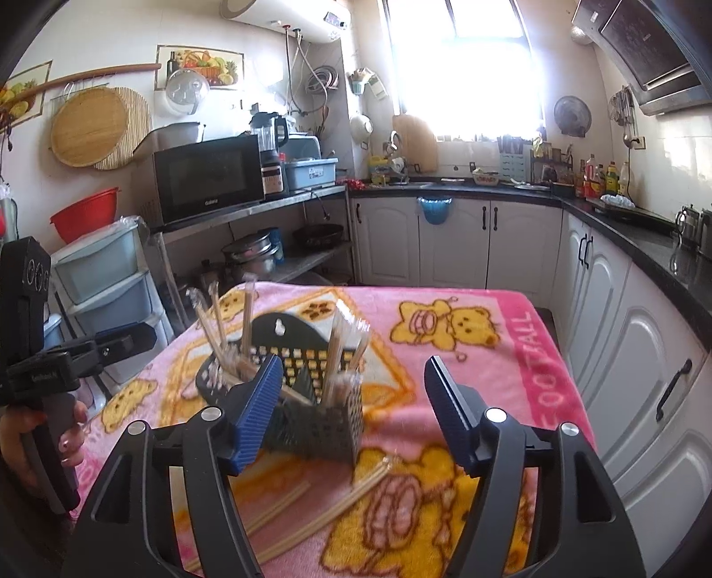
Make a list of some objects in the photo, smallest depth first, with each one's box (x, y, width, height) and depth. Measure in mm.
- wrapped wooden chopsticks: [240, 273, 17, 86], 294 mm
- black microwave oven: [132, 136, 132, 93], 703 mm
- metal cooking pot: [222, 231, 50, 33], 1047 mm
- black blender: [250, 112, 39, 83], 1054 mm
- metal cooking pot: [191, 260, 34, 36], 1105 mm
- metal cooking pot: [227, 246, 52, 38], 1123 mm

